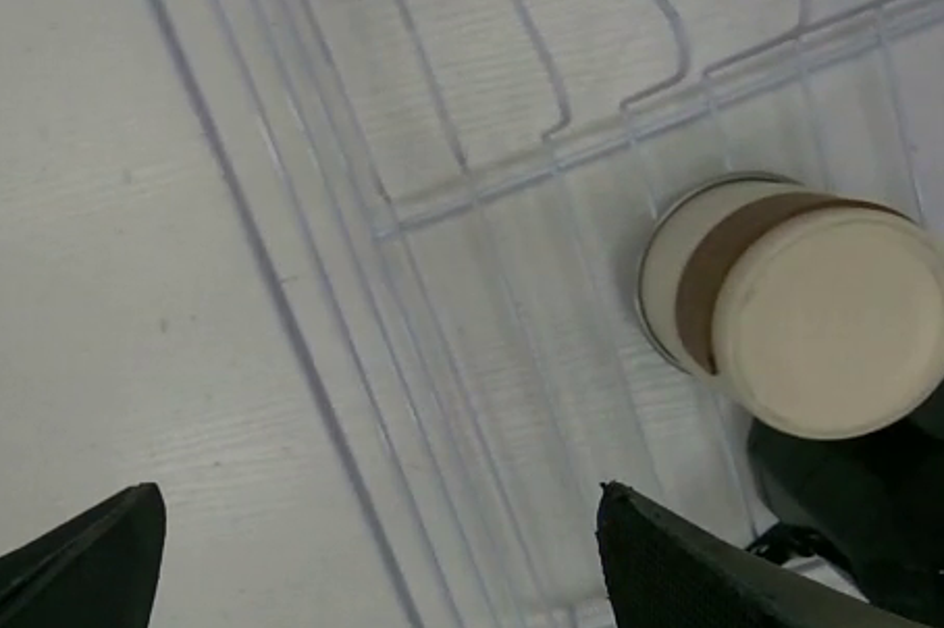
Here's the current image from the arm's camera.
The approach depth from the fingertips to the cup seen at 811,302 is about 77 mm.
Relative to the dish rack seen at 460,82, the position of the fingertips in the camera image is lower.
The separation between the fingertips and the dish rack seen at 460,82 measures 221 mm.
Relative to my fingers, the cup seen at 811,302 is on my right.
